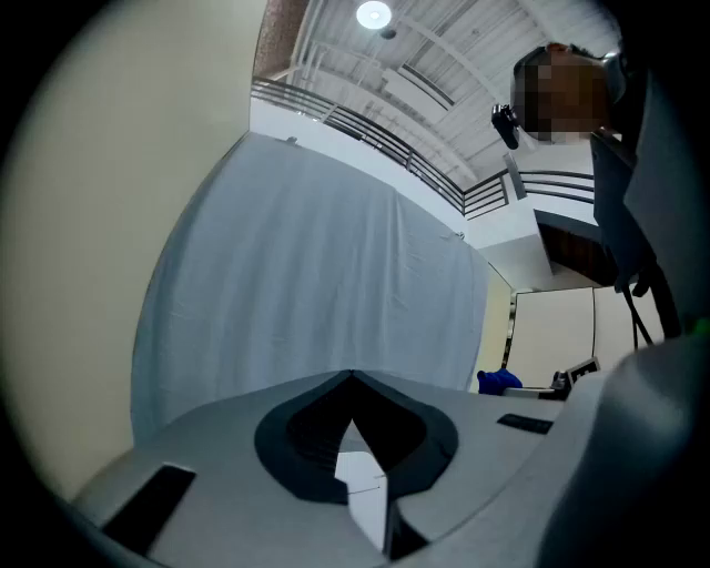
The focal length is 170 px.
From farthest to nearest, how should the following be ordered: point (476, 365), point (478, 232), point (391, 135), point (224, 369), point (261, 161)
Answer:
1. point (478, 232)
2. point (391, 135)
3. point (476, 365)
4. point (261, 161)
5. point (224, 369)

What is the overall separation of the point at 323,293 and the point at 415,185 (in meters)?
2.056

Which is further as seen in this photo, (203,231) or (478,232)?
(478,232)

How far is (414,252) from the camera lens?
2.895 ft

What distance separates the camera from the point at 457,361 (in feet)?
3.095

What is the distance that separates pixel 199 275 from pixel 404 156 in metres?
2.856

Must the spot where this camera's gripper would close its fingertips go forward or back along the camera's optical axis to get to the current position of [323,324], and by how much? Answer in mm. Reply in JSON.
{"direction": "forward", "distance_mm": 536}

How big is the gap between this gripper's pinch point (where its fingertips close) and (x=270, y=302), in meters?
0.581

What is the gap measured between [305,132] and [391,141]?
4.563 ft

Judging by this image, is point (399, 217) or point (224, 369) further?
point (399, 217)

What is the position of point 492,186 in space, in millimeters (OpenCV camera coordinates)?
(2489, -1734, 2323)

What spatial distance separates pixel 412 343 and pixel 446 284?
43.9 cm

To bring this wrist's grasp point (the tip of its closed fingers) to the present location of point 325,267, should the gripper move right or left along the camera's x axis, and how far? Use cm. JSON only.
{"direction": "left", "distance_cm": 13.2}

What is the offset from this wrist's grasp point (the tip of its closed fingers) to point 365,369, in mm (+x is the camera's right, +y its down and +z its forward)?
(34, 333, 571)

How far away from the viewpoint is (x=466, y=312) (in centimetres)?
103.0

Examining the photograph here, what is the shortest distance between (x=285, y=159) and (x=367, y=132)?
2108 mm

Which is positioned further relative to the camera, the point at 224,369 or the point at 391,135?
the point at 391,135

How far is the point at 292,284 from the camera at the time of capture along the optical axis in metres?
0.626

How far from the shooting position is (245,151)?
616 mm

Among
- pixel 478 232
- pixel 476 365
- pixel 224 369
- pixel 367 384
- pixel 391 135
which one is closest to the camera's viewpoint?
pixel 367 384

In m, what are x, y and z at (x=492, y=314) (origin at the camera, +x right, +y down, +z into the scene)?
(1.260, 0.306, 1.289)

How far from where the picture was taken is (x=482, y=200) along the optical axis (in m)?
2.484

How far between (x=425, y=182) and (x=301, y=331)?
2.656 meters

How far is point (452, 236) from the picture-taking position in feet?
3.521

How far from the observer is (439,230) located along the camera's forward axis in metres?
1.018

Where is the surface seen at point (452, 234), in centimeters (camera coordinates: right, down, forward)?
(68.5, -33.5, 107.7)

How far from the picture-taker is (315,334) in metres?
0.631
